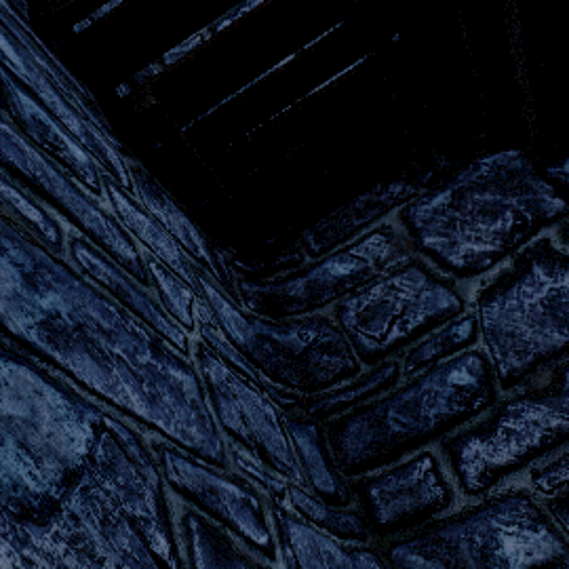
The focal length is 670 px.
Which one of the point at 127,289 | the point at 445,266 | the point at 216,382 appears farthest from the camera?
the point at 445,266

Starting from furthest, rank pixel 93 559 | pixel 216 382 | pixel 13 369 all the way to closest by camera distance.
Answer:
pixel 216 382 > pixel 13 369 > pixel 93 559

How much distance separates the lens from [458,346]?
13.6 ft

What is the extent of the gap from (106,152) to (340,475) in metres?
2.18

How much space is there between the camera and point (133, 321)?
8.44ft

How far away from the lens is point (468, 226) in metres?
4.59

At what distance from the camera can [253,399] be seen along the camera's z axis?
346cm

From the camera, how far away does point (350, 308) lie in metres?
4.66

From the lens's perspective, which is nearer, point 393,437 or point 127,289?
point 127,289

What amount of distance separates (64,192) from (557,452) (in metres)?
2.79

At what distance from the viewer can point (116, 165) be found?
371 cm

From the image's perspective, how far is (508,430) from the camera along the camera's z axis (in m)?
3.73

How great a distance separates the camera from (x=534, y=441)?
3.63 m

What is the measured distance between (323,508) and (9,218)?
2.15m

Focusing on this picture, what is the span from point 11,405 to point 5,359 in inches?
5.6

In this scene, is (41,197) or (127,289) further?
(127,289)

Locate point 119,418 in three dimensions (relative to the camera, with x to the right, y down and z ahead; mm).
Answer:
(-482, 405, 1991)

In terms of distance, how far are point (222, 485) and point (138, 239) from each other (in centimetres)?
135

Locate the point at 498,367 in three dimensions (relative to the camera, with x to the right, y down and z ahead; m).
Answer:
(1.30, 0.52, 3.96)

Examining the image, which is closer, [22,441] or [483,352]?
[22,441]

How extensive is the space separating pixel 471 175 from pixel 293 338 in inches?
66.9

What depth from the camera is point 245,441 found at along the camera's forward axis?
9.60 ft

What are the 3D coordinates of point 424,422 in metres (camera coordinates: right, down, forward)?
(0.86, 0.85, 3.98)
